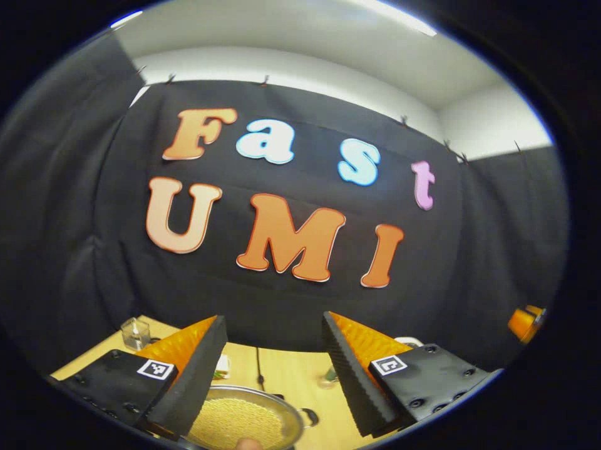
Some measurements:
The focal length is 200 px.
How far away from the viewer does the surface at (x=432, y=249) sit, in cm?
Approximately 87.0 centimeters.
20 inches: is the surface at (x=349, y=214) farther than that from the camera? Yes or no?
Yes.
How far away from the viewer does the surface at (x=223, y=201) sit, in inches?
Approximately 27.5 inches.
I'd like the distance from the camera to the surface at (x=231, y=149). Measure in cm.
Approximately 71.8 centimeters.
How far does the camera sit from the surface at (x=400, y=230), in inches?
Approximately 33.0 inches.
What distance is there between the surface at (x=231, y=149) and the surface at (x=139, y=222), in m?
Approximately 0.526 meters.
